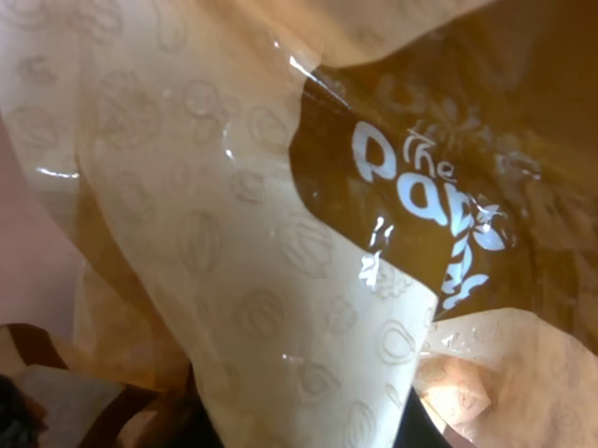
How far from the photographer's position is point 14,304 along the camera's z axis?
1.262 ft

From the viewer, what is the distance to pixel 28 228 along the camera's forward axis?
0.393m

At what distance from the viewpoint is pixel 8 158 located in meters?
0.395

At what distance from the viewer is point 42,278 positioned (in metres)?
0.392

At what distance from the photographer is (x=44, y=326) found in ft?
1.274
